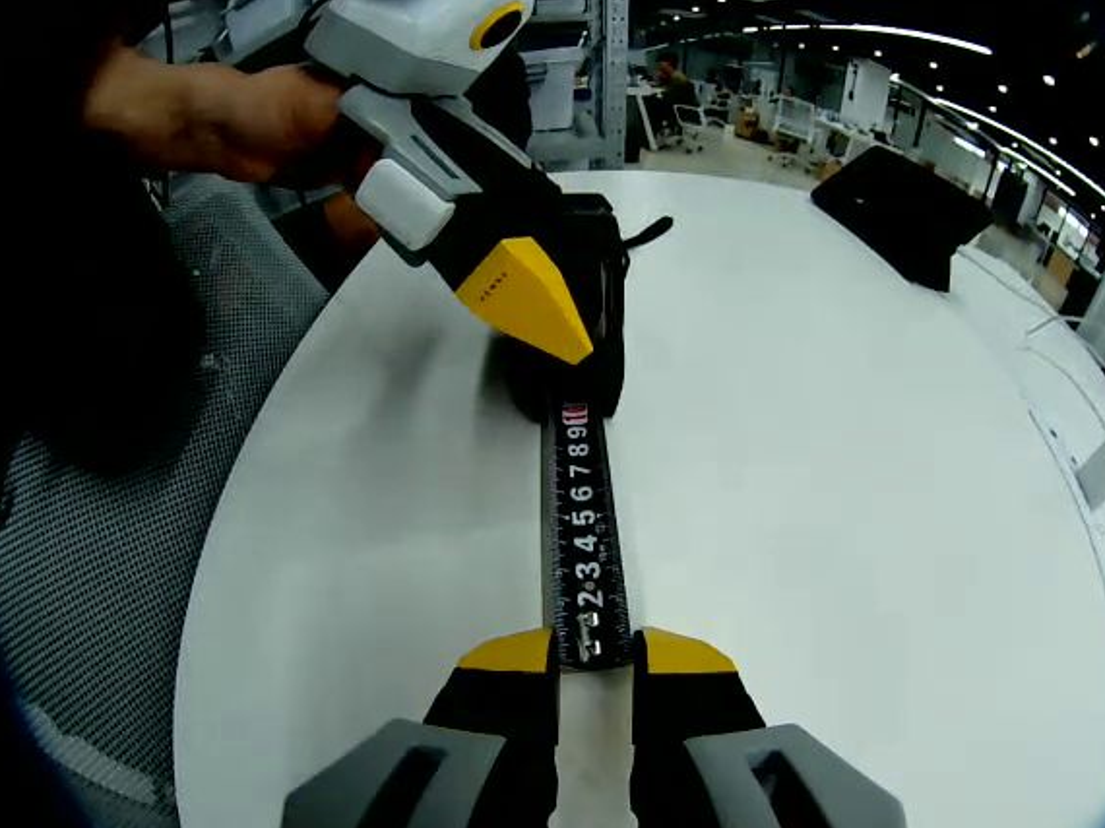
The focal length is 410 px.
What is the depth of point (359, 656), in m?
0.115
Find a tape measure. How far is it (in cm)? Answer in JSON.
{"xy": [586, 607], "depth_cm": 11.4}
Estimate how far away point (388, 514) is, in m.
0.154
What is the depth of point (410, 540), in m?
0.148
